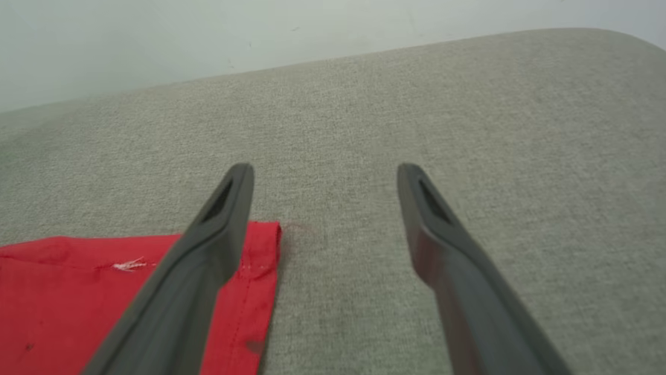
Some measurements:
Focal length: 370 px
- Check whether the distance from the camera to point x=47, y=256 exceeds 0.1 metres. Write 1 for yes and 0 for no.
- 1
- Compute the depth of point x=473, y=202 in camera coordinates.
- 0.201 metres
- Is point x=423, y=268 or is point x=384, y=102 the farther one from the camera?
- point x=384, y=102
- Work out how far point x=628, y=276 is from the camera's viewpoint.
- 0.165 metres
